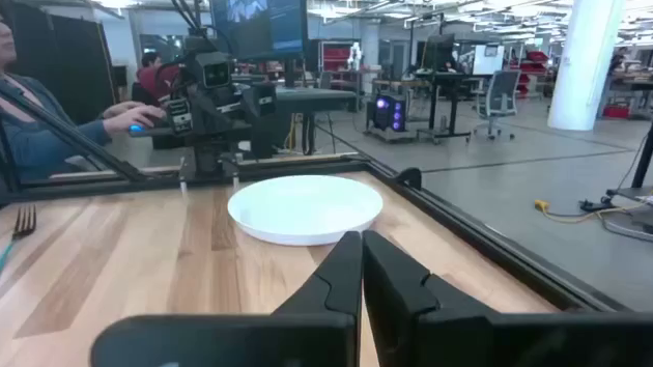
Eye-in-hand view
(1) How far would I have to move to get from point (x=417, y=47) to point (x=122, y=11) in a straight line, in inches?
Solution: 150.6
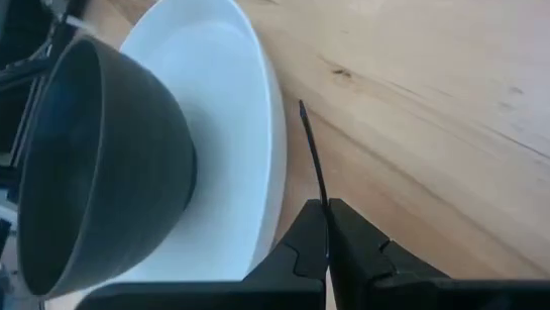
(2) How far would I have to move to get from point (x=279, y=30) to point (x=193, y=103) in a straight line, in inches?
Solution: 3.5
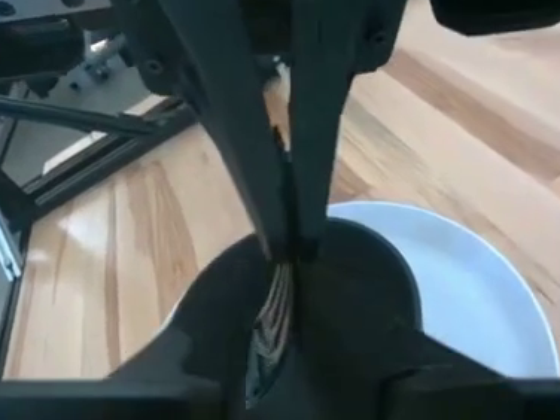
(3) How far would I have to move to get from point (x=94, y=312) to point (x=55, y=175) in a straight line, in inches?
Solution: 12.1
